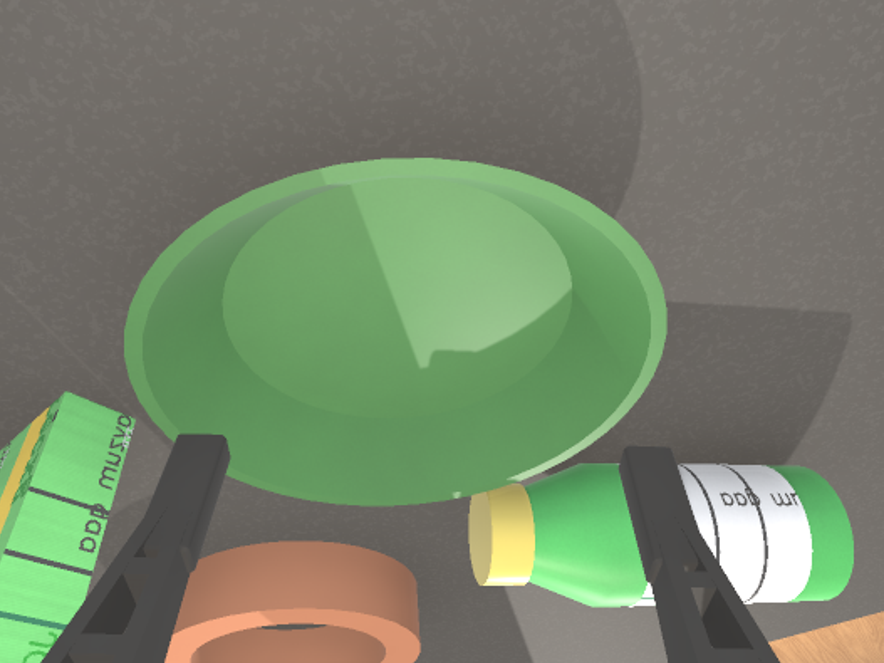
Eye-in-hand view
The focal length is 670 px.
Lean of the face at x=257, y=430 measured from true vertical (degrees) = 37
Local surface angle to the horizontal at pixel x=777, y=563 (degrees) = 39
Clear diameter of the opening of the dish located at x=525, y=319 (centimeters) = 11.3
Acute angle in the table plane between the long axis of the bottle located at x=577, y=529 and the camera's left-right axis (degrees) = 10
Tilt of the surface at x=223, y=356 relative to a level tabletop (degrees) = 53
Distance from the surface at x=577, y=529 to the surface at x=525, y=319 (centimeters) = 7.3
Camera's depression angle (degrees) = 41
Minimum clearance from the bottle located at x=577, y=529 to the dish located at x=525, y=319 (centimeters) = 1.0
